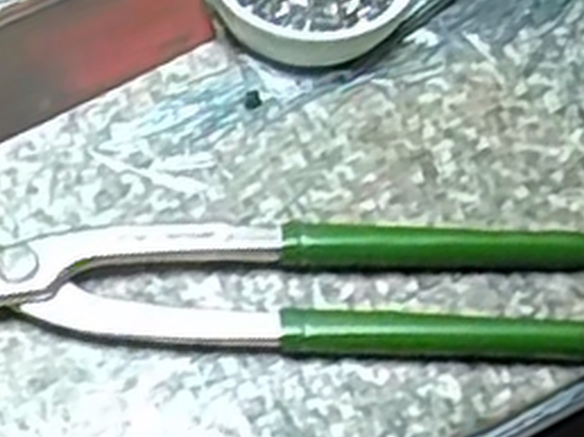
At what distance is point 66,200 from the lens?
401 millimetres

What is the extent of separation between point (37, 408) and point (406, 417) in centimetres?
10.5

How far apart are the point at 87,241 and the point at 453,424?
12.0 cm

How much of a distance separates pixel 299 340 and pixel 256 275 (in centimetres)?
3.0

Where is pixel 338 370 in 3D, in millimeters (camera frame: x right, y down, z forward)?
(13, 44, 376)

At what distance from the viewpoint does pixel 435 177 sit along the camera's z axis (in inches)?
16.52

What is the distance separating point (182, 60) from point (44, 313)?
0.11 m

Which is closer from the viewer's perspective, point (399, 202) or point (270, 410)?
point (270, 410)

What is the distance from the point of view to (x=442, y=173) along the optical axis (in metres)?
0.42

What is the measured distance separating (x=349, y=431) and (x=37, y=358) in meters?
0.09

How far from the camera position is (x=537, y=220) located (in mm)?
413

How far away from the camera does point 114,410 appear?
1.189 feet

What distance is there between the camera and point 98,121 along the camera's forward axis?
0.42 m

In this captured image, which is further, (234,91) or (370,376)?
(234,91)

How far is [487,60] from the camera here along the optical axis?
0.45m

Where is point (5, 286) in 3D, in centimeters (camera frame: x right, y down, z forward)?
(-8.3, 2.0, 36.5)

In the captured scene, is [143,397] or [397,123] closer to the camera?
[143,397]

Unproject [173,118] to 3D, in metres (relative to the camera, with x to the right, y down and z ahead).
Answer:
(-0.040, -0.033, 0.421)

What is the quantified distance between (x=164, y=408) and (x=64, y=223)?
0.232 feet

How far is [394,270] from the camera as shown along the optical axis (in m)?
0.40

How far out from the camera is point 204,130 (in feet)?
1.38
